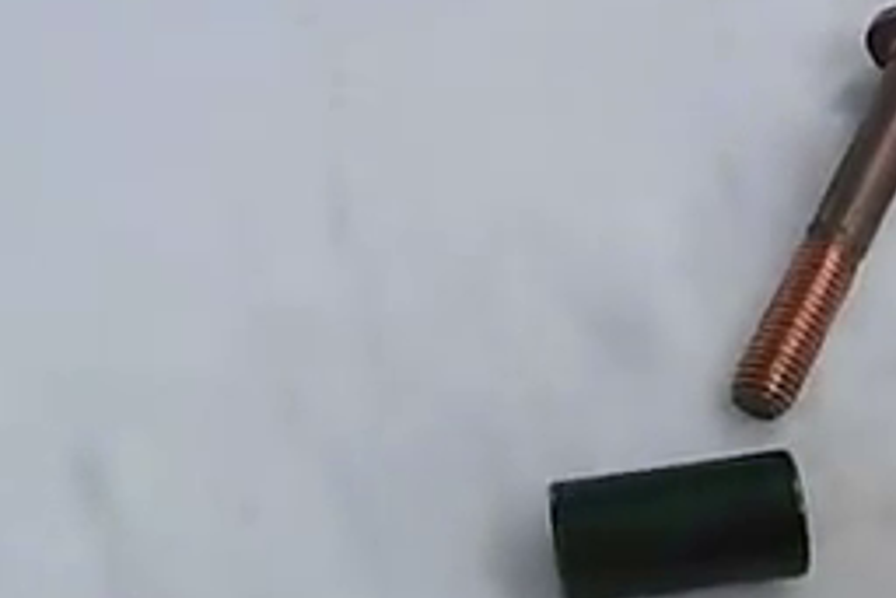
With the gripper at the image centre, which of its sides is less likely to bump the bolt at (x=862, y=204), right or left?
A. right B. left
B.
If something struck the bolt at (x=862, y=204) on its left as seen in the photo, would the bolt at (x=862, y=204) move toward the middle or the edge of the frame?
A. the edge B. the middle
A.
